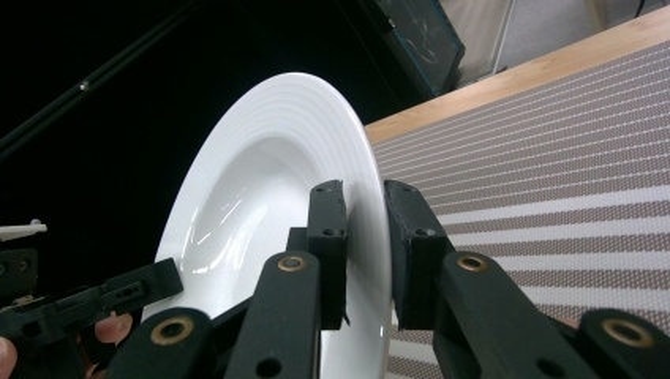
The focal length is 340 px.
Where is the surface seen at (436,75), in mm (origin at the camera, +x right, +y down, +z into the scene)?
(518, -577, 1730)

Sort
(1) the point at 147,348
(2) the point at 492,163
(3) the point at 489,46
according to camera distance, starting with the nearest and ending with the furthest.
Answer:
(1) the point at 147,348 → (2) the point at 492,163 → (3) the point at 489,46

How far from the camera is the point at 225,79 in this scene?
1366 millimetres

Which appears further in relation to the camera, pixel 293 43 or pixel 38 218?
pixel 293 43

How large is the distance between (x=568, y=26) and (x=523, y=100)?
161.9 cm

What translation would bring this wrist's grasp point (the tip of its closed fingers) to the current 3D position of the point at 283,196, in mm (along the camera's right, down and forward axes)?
(-37, -2, 79)

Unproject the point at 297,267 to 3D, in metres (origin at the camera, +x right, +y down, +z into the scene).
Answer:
(-0.007, 0.016, 0.070)

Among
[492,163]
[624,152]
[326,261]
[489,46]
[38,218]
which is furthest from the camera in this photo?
[489,46]

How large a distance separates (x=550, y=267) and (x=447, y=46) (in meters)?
1.904

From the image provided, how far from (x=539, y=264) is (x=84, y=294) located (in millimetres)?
273

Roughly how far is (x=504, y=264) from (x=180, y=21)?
1.397m

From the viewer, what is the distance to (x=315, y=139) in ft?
0.483

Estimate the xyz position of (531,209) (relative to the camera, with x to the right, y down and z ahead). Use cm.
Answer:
(14.3, 1.5, 24.8)

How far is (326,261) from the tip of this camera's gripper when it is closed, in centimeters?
3.7

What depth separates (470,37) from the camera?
7.022ft

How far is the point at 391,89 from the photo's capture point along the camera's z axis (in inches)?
57.59

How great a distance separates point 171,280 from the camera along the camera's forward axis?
0.695ft

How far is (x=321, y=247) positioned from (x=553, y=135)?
0.924ft

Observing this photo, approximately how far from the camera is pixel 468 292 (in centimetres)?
6.2

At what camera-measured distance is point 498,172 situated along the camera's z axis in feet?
0.961

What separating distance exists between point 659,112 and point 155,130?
1258mm

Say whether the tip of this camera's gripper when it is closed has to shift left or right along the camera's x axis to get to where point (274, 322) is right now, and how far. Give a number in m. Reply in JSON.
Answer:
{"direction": "left", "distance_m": 0.019}

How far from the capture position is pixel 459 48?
1928mm

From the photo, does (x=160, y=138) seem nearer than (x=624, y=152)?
No

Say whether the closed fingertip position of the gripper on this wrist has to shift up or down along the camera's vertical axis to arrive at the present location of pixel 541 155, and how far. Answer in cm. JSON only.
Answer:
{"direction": "up", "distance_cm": 3.4}

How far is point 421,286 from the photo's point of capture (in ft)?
0.251

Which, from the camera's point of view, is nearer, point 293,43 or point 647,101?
point 647,101
